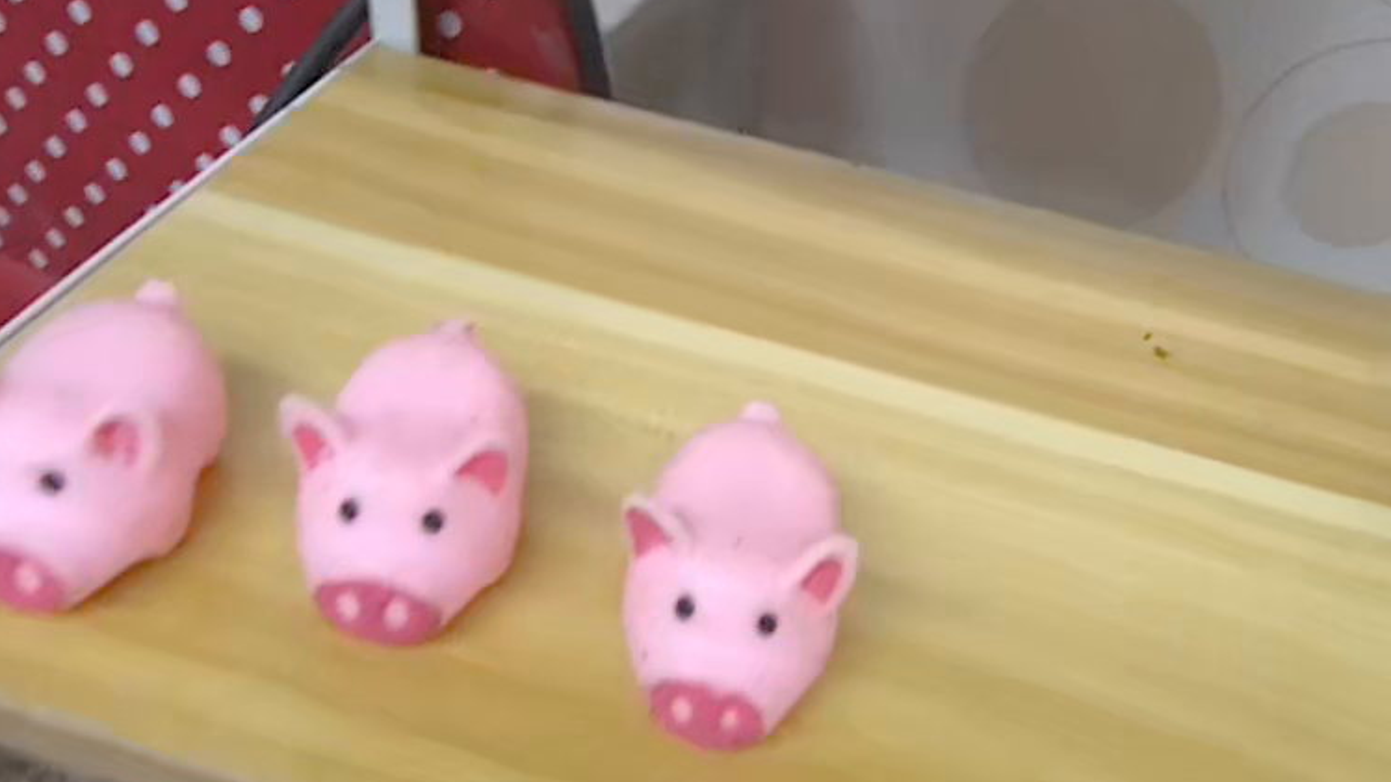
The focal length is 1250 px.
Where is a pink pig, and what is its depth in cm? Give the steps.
Location: (91, 431)
Endpoints: (46, 325), (120, 573)
Size in the image = √((120 − 46)² + (573 − 325)²) = 259 px
Physical size ≈ 3.7 cm
Depth = focal length × physical size ÷ size in the image = 1250 × 3.7 ÷ 259 = 17.9 cm
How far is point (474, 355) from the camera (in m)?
0.193
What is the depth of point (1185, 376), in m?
0.259
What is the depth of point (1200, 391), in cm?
25.5
